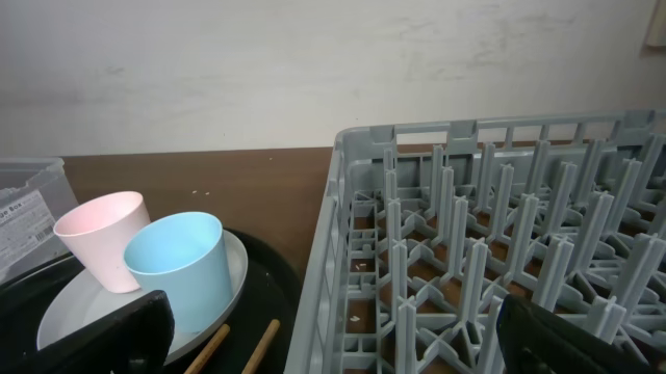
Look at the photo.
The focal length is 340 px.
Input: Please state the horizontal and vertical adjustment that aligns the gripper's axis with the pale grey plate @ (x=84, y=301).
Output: left: 9.8 in / down: 6.9 in
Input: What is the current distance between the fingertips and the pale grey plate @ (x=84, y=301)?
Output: 14.0 in
